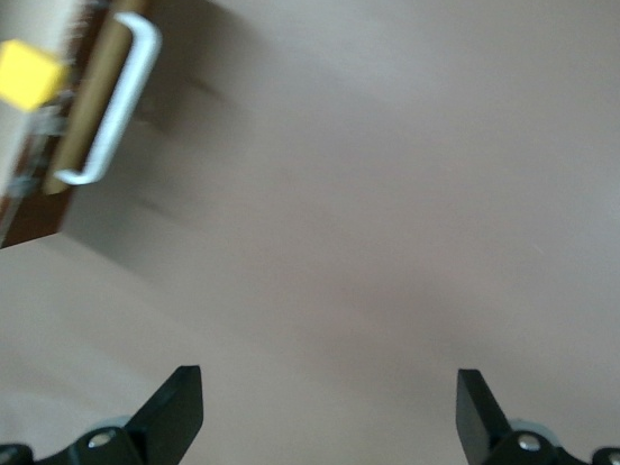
left/right + up/down from the gripper's centerline to the yellow block @ (34,74)
(Unit: centimetres)
Answer: Aligning the claw with the yellow block @ (34,74) in the end effector's frame takes 27.7 centimeters left and 16.4 centimeters up.
Which direction and how far sideways to align the fingertips with the white handle @ (146,35) in centimetres?
Answer: In the left-right direction, the white handle @ (146,35) is displaced from the claw by 19.5 centimeters left.
Does the TCP fall short of the white handle @ (146,35) after 50 centimeters along its heading? (Y/N)
Answer: N.
Homework: in the wrist camera image, how far above or below the gripper axis is the white handle @ (146,35) in centimetres?
Answer: In the wrist camera image, the vertical offset of the white handle @ (146,35) from the gripper's pointing line is 21.0 centimeters up.
How much does the wrist need to advance for the fingertips to be even with the yellow block @ (34,74) in centimetres?
Answer: For the fingertips to be even with the yellow block @ (34,74), the arm must advance 24.0 centimeters.
